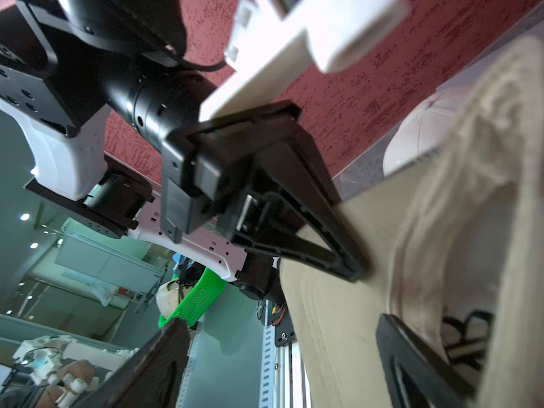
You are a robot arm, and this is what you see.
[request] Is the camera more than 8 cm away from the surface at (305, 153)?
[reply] yes
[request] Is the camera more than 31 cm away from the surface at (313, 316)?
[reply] no
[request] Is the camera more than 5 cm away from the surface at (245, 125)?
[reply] yes
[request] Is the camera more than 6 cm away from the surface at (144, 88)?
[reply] yes
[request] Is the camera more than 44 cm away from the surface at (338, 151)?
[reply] yes
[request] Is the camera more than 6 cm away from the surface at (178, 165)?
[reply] yes
